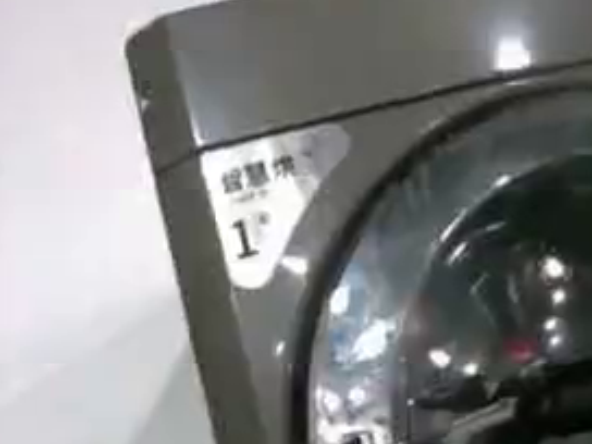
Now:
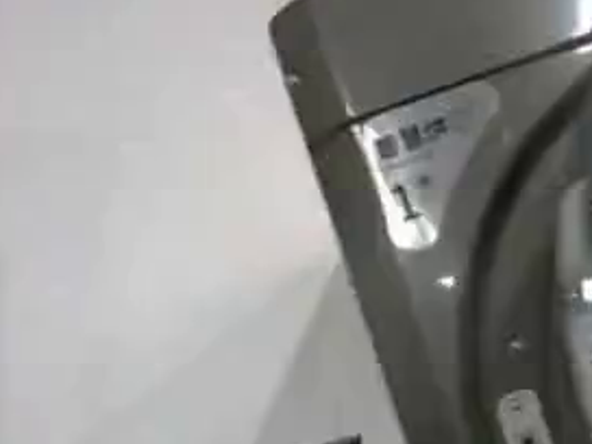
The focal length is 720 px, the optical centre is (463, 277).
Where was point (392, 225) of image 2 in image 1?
[228, 261]
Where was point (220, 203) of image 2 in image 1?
[104, 211]
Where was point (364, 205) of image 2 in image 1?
[202, 238]
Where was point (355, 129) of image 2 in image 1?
[202, 160]
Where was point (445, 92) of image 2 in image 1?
[295, 131]
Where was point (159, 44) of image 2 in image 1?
[56, 41]
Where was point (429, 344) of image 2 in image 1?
[255, 384]
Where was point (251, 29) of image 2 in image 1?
hidden
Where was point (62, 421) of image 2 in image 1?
out of view
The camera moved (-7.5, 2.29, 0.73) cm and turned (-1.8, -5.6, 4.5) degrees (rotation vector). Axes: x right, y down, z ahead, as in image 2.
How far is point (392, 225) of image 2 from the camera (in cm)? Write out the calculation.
In image 1: (228, 261)
Lens distortion: small
Without the rotation = (228, 261) rotated by (1.8, 5.6, -4.5) degrees = (302, 254)
Shift in x = 302 - 392 = -90 px
Pixels from centre = 302 - 463 = -161 px
Depth = (focal length * move right - pixels from centre * move ahead) / shift = (720 * (-7.5) - (-161) * 0.73) / (-90) = (-5400 - (-117.53)) / (-90) = -5282.47 / (-90) = 58.7 cm
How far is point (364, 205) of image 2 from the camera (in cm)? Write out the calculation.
In image 1: (202, 238)
Lens distortion: small
Without the rotation = (202, 238) rotated by (1.8, 5.6, -4.5) degrees = (276, 234)
Shift in x = 276 - 364 = -88 px
Pixels from centre = 276 - 463 = -187 px
Depth = (focal length * move right - pixels from centre * move ahead) / shift = (720 * (-7.5) - (-187) * 0.73) / (-88) = (-5400 - (-136.51)) / (-88) = -5263.49 / (-88) = 59.8 cm
